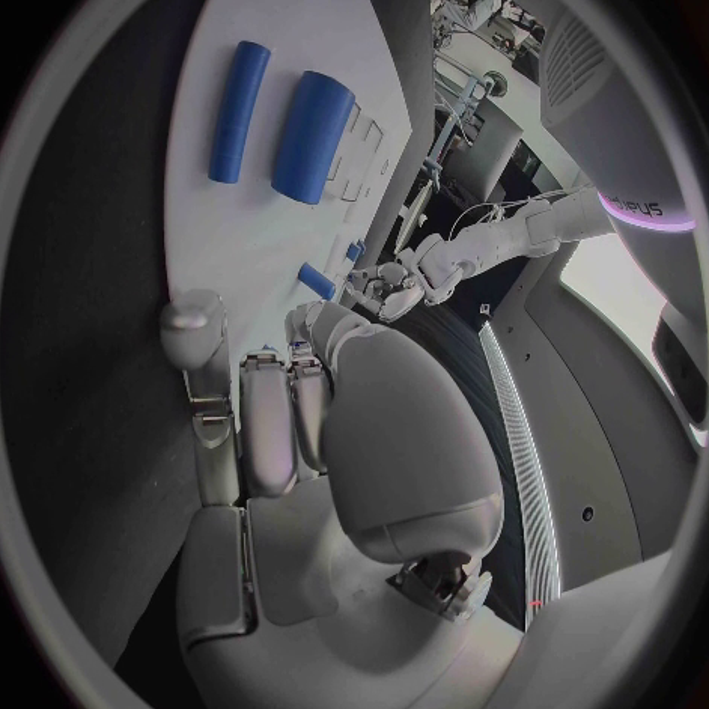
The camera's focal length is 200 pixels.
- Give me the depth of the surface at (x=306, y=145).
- 8.4 cm from the camera.
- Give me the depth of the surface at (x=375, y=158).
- 21.0 cm from the camera.
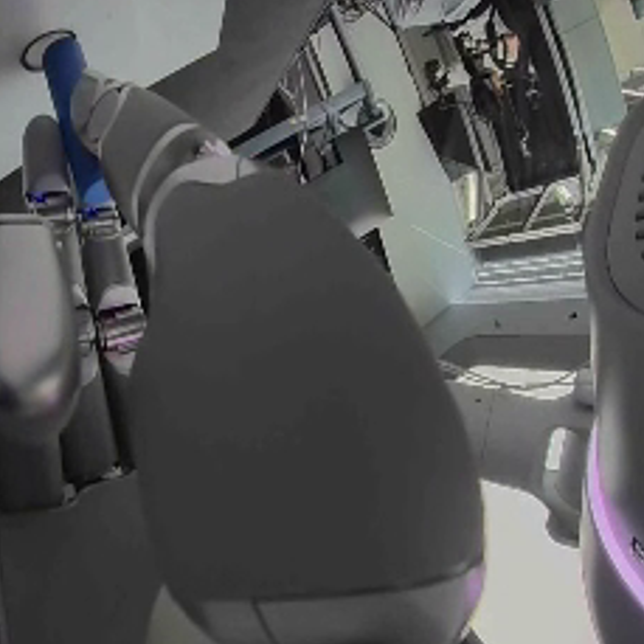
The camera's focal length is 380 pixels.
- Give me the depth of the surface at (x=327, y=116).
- 139.9 cm from the camera.
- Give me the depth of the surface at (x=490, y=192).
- 364.8 cm from the camera.
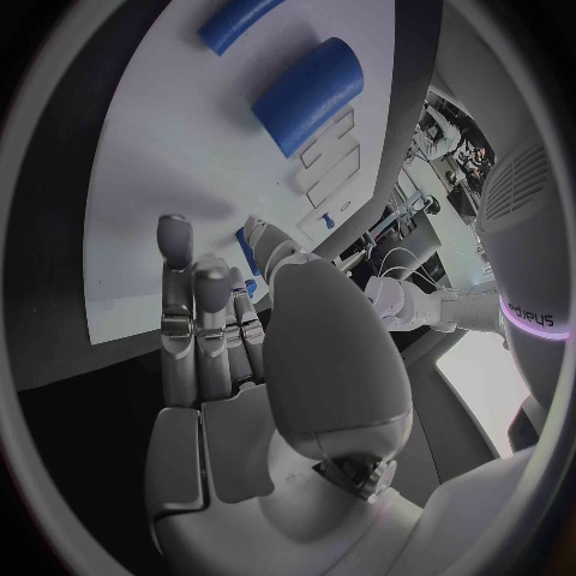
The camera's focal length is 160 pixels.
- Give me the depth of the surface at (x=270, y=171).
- 12.2 cm from the camera.
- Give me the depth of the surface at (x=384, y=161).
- 22.1 cm from the camera.
